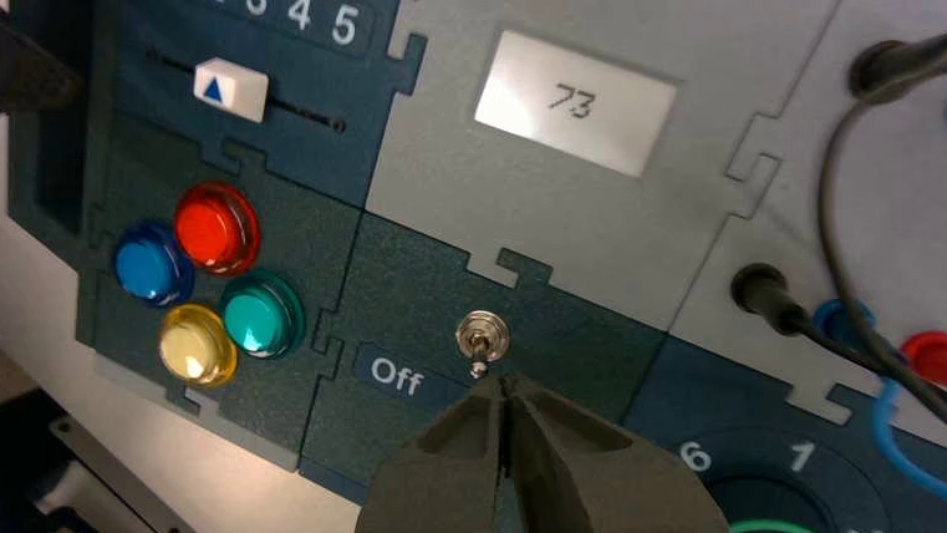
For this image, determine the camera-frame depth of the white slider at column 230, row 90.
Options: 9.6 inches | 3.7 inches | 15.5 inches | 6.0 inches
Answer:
6.0 inches
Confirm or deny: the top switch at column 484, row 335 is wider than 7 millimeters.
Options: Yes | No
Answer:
Yes
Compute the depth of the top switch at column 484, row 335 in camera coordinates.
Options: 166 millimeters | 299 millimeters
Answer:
166 millimeters
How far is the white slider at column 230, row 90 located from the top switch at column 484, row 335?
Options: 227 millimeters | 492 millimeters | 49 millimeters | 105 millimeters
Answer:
105 millimeters
